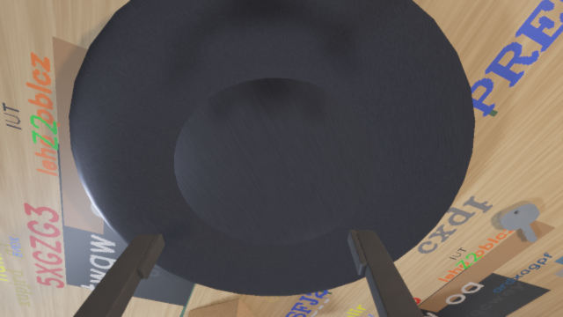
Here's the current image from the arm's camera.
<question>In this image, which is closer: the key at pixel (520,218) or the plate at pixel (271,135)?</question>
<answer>plate</answer>
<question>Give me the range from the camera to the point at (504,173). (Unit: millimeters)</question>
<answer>162</answer>
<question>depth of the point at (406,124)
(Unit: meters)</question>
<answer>0.130</answer>
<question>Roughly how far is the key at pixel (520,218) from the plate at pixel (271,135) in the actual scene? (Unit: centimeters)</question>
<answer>19.6</answer>
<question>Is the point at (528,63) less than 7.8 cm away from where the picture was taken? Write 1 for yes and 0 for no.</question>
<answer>0</answer>
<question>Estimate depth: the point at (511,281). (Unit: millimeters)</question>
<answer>228</answer>
